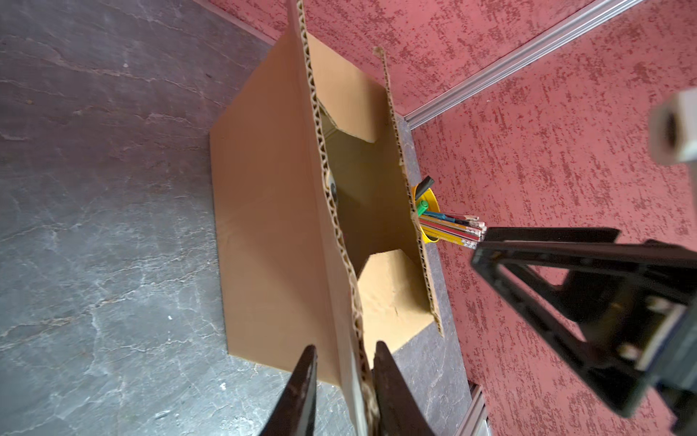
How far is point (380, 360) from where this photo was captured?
82mm

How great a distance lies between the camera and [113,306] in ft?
0.637

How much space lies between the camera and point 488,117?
0.639 m

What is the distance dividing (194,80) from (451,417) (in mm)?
716

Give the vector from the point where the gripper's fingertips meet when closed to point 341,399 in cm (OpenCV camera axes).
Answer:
(-0.6, 17.9, 23.5)

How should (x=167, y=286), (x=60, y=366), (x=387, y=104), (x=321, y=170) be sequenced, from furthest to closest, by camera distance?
(x=387, y=104)
(x=167, y=286)
(x=60, y=366)
(x=321, y=170)

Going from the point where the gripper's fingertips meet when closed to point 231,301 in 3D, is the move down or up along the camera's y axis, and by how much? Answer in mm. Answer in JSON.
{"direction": "down", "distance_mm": 25}

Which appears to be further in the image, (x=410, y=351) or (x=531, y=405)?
(x=531, y=405)

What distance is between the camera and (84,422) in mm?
171

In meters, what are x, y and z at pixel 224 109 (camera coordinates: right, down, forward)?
(-0.150, -0.123, 0.303)

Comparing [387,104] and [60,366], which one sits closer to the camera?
[60,366]

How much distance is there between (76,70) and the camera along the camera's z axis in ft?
0.694

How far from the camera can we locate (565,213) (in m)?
0.539

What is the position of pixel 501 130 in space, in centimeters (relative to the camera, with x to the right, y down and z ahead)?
(39.3, -20.4, 62.0)

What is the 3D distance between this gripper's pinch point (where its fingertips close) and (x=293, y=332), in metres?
0.081

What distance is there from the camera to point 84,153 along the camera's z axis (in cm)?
20.3

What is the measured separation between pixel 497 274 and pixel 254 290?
0.575 ft

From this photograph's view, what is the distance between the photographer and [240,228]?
0.725 ft

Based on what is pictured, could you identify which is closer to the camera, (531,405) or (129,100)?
(129,100)

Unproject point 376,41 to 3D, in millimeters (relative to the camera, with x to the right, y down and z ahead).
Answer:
(59, -308, 462)

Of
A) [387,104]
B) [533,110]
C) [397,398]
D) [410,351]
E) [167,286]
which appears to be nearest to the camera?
[397,398]

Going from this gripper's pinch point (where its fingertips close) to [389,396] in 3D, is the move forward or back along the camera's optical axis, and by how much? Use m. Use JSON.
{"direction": "back", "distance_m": 0.026}

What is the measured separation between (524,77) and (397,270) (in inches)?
25.63

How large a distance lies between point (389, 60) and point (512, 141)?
0.357m

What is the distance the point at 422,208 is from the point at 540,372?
1.760 feet

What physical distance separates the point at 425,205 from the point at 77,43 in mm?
399

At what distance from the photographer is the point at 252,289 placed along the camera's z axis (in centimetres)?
20.6
